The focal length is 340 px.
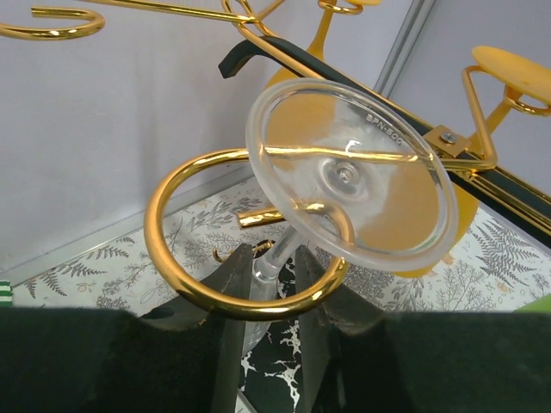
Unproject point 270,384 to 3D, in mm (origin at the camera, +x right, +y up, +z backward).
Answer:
(-6, -161, -309)

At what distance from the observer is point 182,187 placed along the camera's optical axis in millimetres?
468

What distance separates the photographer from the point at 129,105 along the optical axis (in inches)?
12.90

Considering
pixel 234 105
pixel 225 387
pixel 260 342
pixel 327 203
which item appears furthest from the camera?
pixel 234 105

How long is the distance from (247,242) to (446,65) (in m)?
0.468

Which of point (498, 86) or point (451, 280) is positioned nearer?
point (451, 280)

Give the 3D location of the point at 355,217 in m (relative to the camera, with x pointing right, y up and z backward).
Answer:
(0.024, -0.002, -0.105)

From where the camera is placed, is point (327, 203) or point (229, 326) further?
point (327, 203)

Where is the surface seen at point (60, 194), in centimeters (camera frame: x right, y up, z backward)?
(-22.5, 1.7, -34.4)

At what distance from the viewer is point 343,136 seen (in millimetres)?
126

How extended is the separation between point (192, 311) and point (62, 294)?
1.127 ft

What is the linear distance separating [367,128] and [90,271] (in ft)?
1.151

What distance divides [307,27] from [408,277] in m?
0.349

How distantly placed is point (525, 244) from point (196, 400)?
619mm

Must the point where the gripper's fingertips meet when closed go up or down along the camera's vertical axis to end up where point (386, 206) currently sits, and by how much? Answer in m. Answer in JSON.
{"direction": "up", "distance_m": 0.020}

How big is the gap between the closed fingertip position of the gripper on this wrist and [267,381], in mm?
213

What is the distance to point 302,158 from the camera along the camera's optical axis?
111 mm

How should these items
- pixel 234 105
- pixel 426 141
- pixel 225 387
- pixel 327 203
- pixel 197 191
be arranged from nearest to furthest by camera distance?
pixel 225 387
pixel 327 203
pixel 426 141
pixel 234 105
pixel 197 191

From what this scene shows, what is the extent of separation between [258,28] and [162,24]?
0.149 m

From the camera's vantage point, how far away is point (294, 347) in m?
0.336

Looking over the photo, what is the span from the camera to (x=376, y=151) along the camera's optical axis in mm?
125

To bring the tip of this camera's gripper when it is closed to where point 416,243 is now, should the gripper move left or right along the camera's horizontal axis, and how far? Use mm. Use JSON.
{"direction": "right", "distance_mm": 46}

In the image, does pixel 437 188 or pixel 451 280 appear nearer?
pixel 437 188

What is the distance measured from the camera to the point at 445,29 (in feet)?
1.818

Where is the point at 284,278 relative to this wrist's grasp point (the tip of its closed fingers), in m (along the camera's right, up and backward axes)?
(0.012, -0.059, -0.237)

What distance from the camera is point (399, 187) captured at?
11.8cm

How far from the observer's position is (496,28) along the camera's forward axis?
50.5 cm
